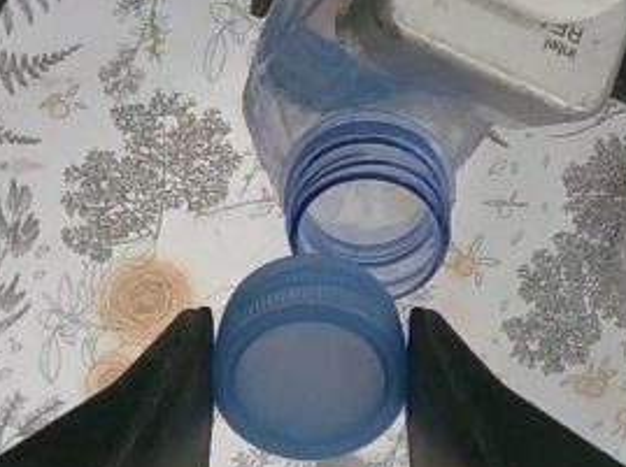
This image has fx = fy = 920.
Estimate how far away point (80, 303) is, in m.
0.40
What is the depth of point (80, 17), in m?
0.37
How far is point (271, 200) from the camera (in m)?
0.40
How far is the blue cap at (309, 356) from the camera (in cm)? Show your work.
Physical size ≈ 3.2 cm
Edges: (309, 256), (309, 458)
Apparent size = 458 - 256 = 202 px
Depth = focal length × physical size / apparent size = 920 × 3.2 / 202 = 14.6 cm
